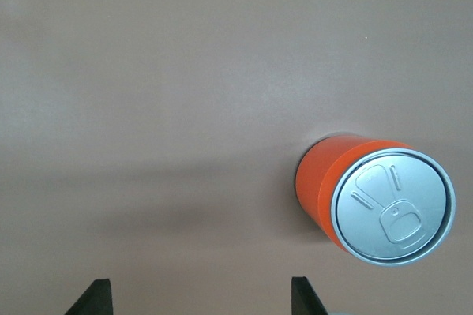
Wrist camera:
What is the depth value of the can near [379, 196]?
Its depth is about 41.6 centimeters.
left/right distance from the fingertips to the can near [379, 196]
I'd say 22.8 centimeters right.
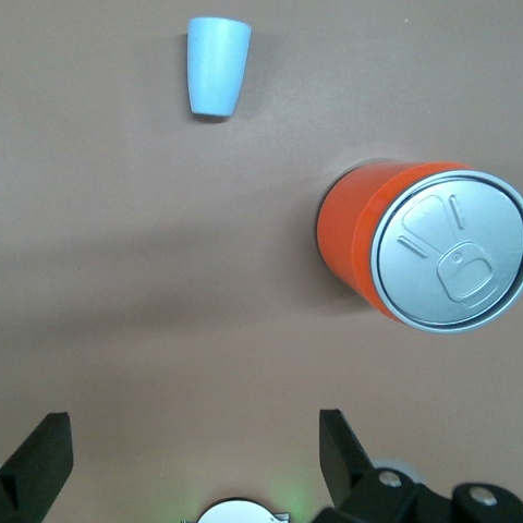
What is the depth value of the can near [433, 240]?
Its depth is about 41.8 centimeters.
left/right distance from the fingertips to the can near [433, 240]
I'd say 22.2 centimeters right.
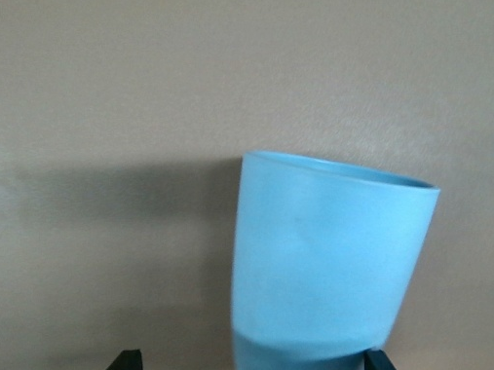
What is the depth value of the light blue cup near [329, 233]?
Its depth is about 13.5 centimeters.
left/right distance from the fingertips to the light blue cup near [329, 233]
I'd say 2.9 centimeters right.
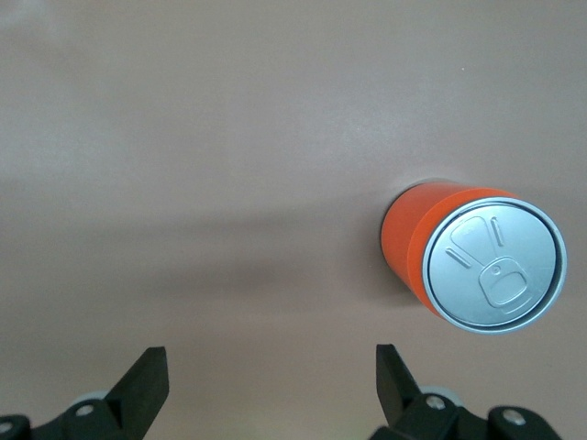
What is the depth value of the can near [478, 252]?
Its depth is about 41.6 centimeters.
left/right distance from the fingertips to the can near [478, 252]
I'd say 22.8 centimeters right.
